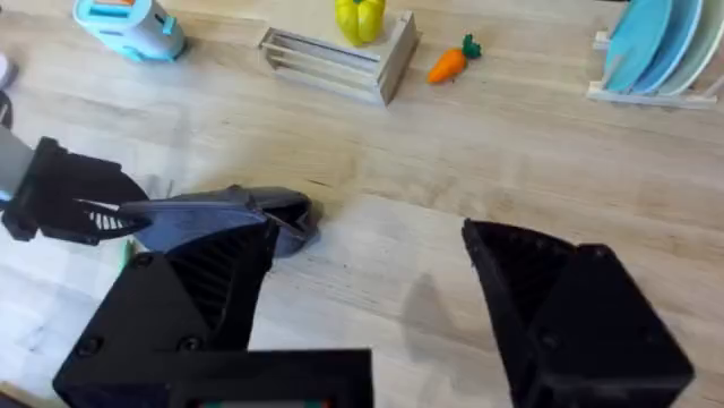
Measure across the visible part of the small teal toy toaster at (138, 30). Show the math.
Physical size ~ 13.7 cm
Opposite edges: (86, 30), (181, 30)
Size in pixels = 181 - 86 = 95 px
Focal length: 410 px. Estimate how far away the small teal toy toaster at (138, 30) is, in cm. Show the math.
Distance from the camera = focal length * physical size / size in pixels = 410 * 13.7 / 95 = 59.1 cm
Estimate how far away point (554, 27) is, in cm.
53.0
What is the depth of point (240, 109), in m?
0.599
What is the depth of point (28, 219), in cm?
41.2
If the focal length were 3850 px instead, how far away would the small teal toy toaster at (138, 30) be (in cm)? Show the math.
Distance from the camera = focal length * physical size / size in pixels = 3850 * 13.7 / 95 = 555.2 cm
